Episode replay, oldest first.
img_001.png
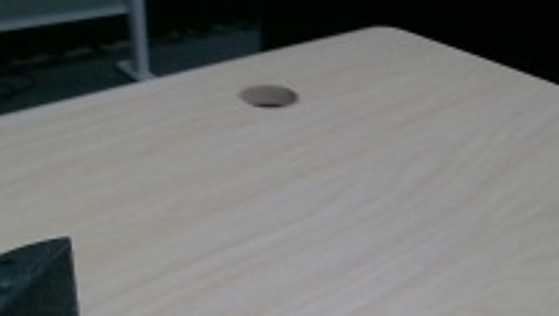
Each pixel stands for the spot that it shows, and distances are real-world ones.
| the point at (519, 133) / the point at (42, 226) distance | 36.0 cm |
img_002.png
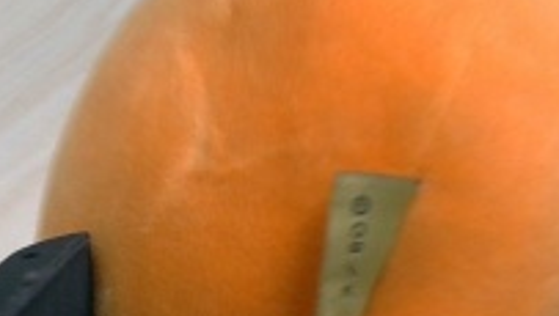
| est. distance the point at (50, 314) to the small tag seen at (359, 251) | 4.0 cm |
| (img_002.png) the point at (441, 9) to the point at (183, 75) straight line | 3.8 cm |
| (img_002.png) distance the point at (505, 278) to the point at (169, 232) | 4.5 cm |
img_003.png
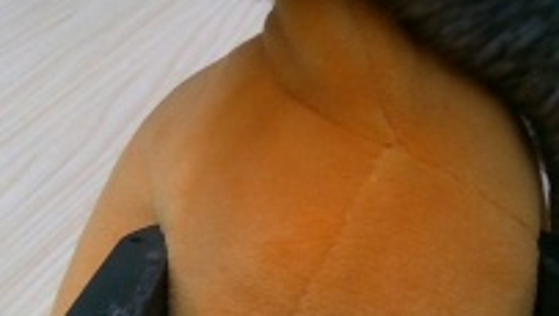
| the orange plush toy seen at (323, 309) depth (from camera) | 7.4 cm |
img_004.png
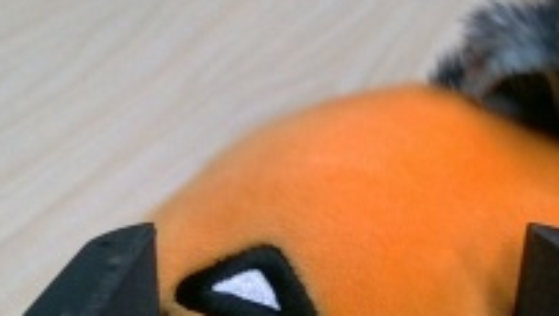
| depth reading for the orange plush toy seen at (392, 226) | 10.3 cm |
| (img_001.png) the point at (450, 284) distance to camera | 31.5 cm |
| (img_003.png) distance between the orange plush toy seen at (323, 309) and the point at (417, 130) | 2.7 cm |
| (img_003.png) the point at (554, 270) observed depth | 8.0 cm |
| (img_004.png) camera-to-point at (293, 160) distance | 13.1 cm |
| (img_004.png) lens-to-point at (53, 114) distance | 28.1 cm |
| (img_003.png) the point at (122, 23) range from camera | 42.5 cm |
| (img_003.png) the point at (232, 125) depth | 9.1 cm |
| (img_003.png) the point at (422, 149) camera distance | 8.0 cm |
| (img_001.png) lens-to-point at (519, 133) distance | 48.0 cm |
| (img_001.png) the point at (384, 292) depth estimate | 30.6 cm |
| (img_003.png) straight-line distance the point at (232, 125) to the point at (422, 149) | 2.9 cm |
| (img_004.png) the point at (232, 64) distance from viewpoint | 32.5 cm |
